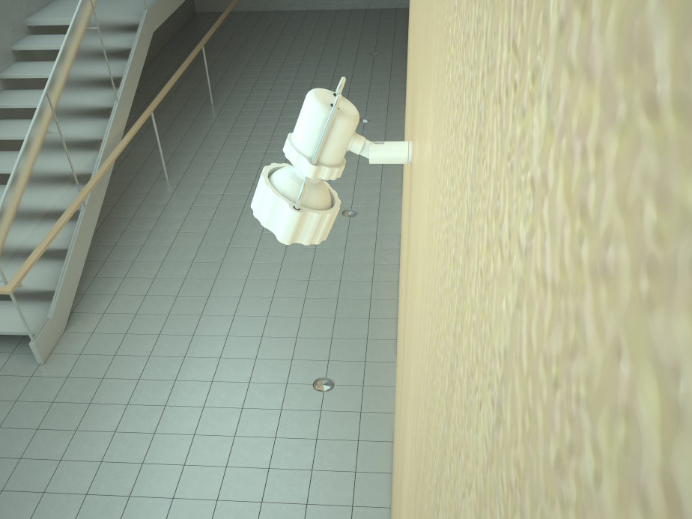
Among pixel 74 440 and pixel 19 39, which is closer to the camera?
pixel 74 440

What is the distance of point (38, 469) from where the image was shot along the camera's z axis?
4531mm

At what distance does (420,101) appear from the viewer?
1.78 feet

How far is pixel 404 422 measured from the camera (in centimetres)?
60

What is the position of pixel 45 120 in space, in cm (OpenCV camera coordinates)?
(-265, -116, 620)

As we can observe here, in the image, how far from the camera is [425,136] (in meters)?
0.39

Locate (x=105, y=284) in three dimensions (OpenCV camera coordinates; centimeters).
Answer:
(-248, 25, 677)

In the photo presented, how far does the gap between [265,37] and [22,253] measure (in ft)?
32.3

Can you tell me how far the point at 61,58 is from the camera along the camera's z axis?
21.8ft

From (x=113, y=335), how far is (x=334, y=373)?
7.12 feet

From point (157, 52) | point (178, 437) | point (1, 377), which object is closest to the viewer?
point (178, 437)

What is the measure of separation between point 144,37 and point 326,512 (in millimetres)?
6669

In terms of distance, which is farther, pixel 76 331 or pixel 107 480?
pixel 76 331

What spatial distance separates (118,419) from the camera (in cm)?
500

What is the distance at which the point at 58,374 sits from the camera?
5522mm

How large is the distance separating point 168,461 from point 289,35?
11.5 metres

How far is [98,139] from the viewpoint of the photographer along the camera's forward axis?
7252mm

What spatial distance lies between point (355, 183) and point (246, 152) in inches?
72.7

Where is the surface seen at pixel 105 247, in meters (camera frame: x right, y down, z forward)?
(-2.68, -0.12, 7.44)

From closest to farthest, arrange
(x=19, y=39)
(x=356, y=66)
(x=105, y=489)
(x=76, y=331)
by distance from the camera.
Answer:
(x=105, y=489), (x=76, y=331), (x=19, y=39), (x=356, y=66)

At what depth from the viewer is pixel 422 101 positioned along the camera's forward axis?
1.62ft

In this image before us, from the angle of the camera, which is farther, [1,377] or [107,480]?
[1,377]

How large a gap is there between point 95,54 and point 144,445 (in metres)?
4.38
